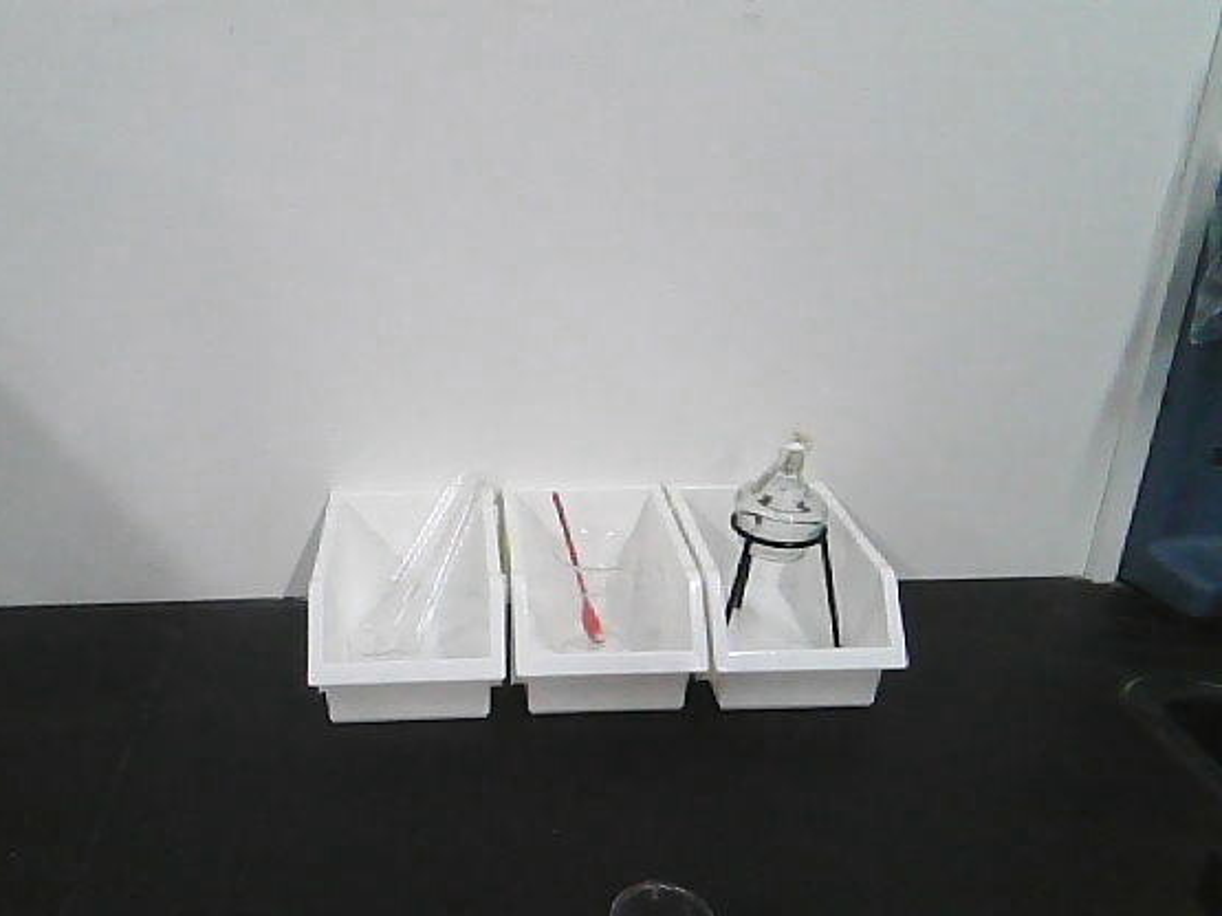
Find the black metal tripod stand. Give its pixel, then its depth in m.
(738, 586), 1.051 m
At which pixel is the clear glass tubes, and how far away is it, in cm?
(417, 558), 103.4 cm
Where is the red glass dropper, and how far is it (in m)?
(591, 615), 0.984 m
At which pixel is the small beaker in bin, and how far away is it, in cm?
(595, 593), 99.7 cm
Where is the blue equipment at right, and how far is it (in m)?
(1172, 562), 1.044 m
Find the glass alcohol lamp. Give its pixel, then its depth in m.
(782, 500), 0.917 m
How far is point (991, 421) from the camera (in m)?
1.05
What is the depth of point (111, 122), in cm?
88.9
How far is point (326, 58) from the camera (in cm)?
87.9
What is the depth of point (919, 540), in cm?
109.6
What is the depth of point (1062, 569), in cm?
111.1
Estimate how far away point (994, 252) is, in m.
0.97
